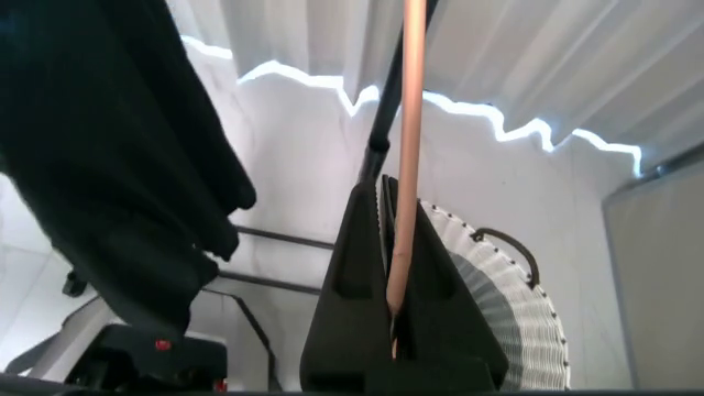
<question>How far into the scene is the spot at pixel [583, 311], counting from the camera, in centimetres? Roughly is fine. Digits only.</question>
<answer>113</answer>
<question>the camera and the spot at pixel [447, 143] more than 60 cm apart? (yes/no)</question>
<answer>Yes.</answer>
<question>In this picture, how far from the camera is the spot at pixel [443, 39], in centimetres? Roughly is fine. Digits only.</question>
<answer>115</answer>
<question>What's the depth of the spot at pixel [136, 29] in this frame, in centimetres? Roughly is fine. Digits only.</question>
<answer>36</answer>
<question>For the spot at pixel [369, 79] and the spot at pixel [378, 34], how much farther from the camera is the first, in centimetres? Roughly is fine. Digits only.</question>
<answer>20</answer>
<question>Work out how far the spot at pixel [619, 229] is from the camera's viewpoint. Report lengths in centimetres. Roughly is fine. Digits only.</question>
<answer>121</answer>
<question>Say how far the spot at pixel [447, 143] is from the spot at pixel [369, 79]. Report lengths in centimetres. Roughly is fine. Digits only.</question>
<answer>38</answer>
